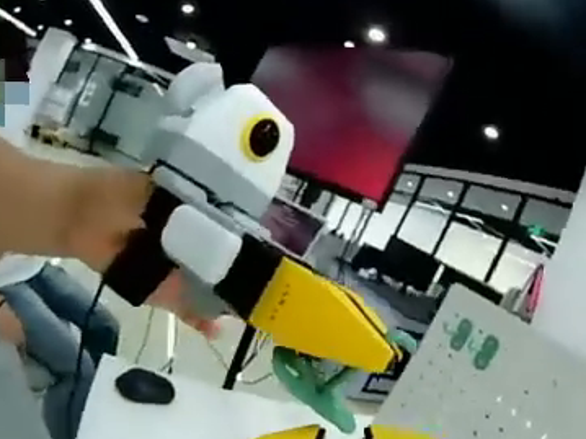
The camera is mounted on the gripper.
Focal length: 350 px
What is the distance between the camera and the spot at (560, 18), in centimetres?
147

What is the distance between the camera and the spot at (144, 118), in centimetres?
583

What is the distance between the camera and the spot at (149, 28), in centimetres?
453

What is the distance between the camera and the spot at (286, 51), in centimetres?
91

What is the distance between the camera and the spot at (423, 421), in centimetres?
38

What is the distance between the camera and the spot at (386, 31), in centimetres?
280

